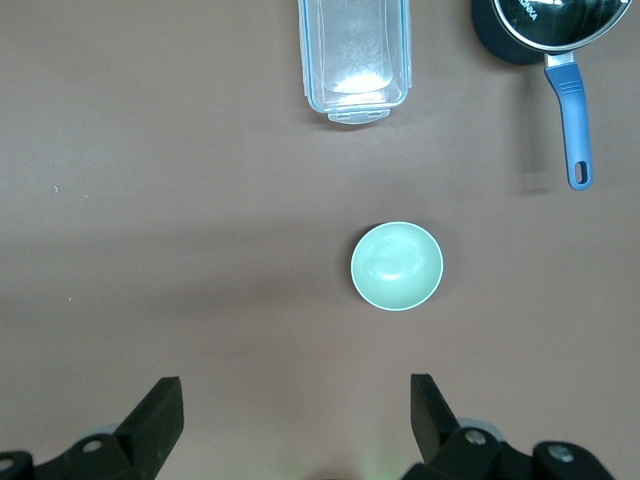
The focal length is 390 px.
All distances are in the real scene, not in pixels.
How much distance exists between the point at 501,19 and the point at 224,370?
2.170ft

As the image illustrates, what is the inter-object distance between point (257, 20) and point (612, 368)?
0.795 metres

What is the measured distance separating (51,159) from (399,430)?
2.404 feet

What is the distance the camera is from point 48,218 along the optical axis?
0.623 meters

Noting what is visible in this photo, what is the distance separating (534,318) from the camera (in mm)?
631

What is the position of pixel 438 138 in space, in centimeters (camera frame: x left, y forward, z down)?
(-17.5, 58.4, -15.6)

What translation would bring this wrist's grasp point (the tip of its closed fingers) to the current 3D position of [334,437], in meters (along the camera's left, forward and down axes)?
(-0.032, 0.520, 0.288)

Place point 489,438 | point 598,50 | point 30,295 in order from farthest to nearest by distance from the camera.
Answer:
1. point 30,295
2. point 598,50
3. point 489,438

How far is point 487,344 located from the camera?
642 mm

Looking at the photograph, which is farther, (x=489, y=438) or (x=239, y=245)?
(x=239, y=245)

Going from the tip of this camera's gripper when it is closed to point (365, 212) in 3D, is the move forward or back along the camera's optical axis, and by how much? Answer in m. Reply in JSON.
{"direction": "forward", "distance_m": 0.446}

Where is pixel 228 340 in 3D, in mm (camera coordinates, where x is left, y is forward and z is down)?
(159, 654, 168)

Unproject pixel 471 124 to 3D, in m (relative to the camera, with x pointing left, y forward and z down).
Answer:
(-0.224, 0.578, -0.176)

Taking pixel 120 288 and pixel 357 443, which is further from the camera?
pixel 357 443

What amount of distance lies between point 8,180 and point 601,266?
3.140 ft

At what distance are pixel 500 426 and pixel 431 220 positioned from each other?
0.387 m

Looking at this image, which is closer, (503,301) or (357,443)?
(503,301)

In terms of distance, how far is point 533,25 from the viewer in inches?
19.15

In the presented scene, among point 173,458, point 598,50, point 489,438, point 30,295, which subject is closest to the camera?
point 489,438

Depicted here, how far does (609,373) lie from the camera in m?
0.645

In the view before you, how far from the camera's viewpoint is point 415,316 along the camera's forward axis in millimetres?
638

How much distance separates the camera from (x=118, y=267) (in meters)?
0.636

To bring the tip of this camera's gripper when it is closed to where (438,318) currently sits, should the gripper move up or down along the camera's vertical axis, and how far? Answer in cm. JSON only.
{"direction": "down", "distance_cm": 6.7}

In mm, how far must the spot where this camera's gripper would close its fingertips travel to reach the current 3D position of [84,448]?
81

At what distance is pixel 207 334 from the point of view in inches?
25.73

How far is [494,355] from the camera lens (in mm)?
645

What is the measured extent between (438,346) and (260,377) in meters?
0.307
